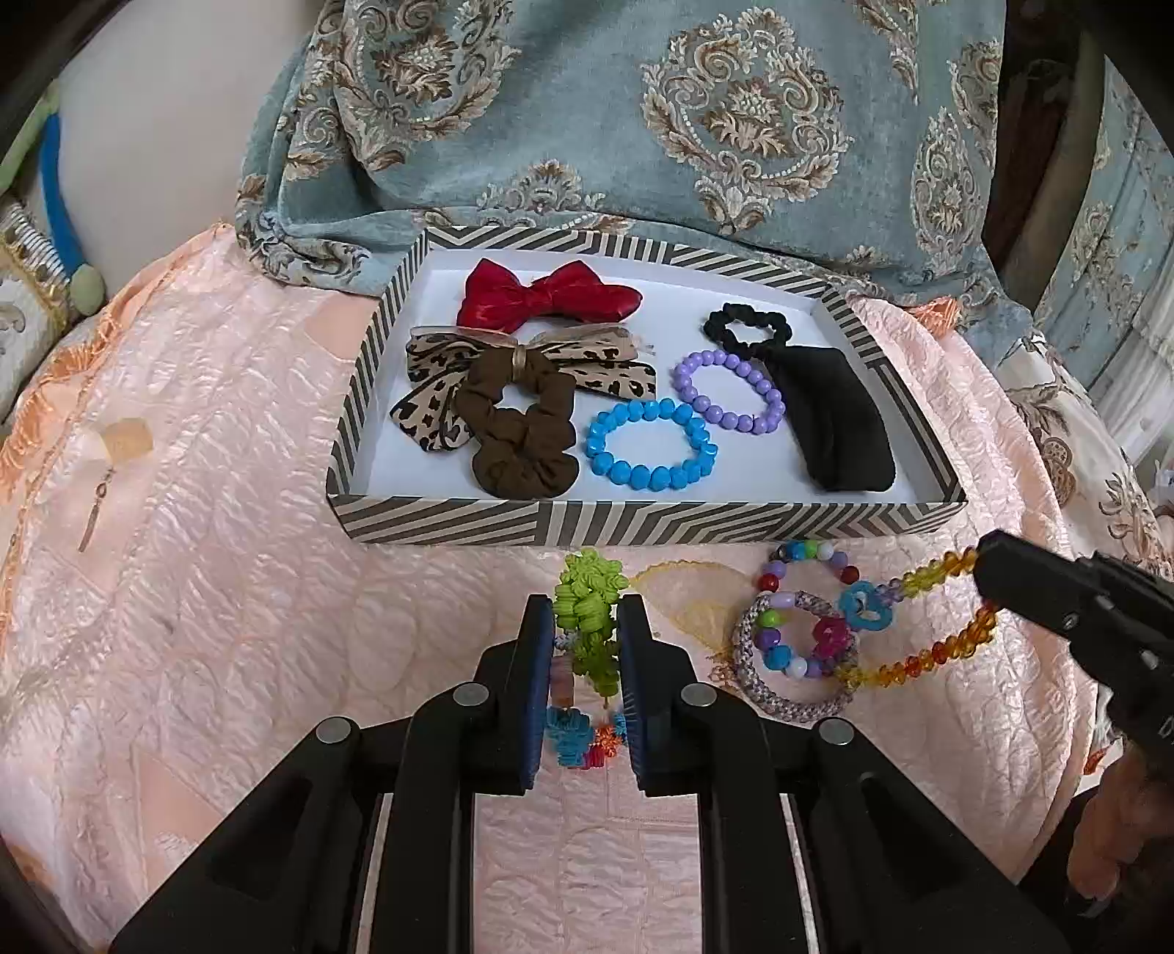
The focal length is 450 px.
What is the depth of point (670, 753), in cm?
6.8
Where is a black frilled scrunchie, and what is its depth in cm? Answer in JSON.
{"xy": [742, 331], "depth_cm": 30.1}
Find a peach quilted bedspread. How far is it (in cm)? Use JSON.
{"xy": [221, 588], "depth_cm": 13.7}
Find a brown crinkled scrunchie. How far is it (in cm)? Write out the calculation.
Pixel: (514, 434)
Edges: (468, 426), (571, 422)
Span in pixels = √((571 − 468)² + (426 − 422)²) = 103 px
True span ≈ 4.7 cm
Distance = focal length × true span / span in pixels = 450 × 4.7 / 103 = 20.5 cm
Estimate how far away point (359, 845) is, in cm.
4.8
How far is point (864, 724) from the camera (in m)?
0.149
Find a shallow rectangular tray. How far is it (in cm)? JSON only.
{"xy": [646, 525], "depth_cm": 17.3}
